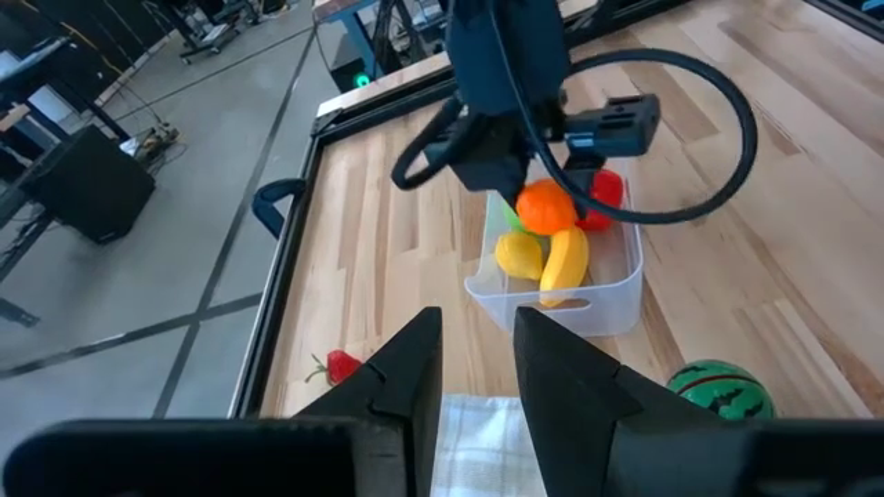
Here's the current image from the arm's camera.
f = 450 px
Question: To bring the green fruit at pixel (710, 381) within the gripper's grasp, should the gripper travel toward the camera image's right side?
a: yes
b: no
Answer: a: yes

Question: Turn the image a quarter turn anticlockwise: which of the green fruit at pixel (710, 381) or the lemon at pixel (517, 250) is then nearer the right-hand edge?
a: the green fruit
b: the lemon
Answer: a: the green fruit

Question: If the lemon and the green fruit at pixel (710, 381) were slid sideways until both sat on one line of sight from the camera, which would be hidden behind the other, the lemon or the green fruit at pixel (710, 381)?
a: the lemon
b: the green fruit
Answer: a: the lemon

Question: If a fog effect that thickens with distance were added to this image, which of the strawberry at pixel (341, 363) or the green fruit at pixel (710, 381) would look more washed out?
a: the green fruit
b: the strawberry
Answer: b: the strawberry

Question: Taking min over x of the image's centre point and the green fruit at pixel (710, 381), which would be picked, the object or the centre?
a: the object
b: the centre
Answer: b: the centre

Question: Would a block dropped immediately to the image-left of the strawberry at pixel (341, 363) crowd the space between the strawberry at pixel (341, 363) and the lemon?
a: no
b: yes
Answer: a: no

